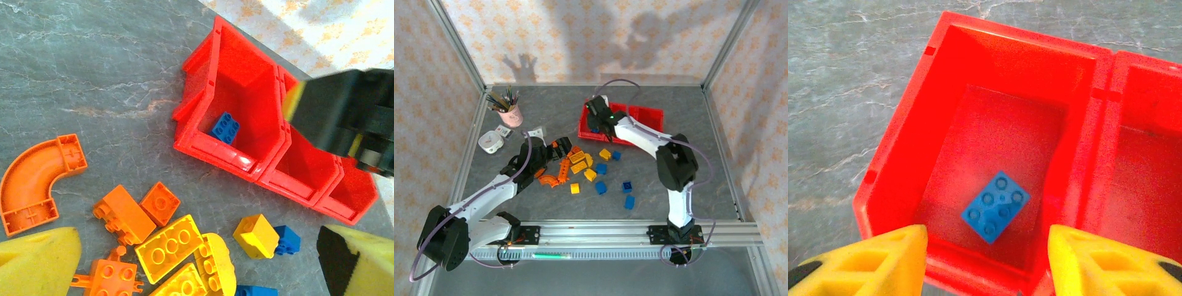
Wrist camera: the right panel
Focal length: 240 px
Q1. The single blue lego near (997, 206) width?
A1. 3.1 cm

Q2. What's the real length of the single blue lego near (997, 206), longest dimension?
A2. 4.8 cm

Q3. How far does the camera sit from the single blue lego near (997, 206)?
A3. 18.4 cm

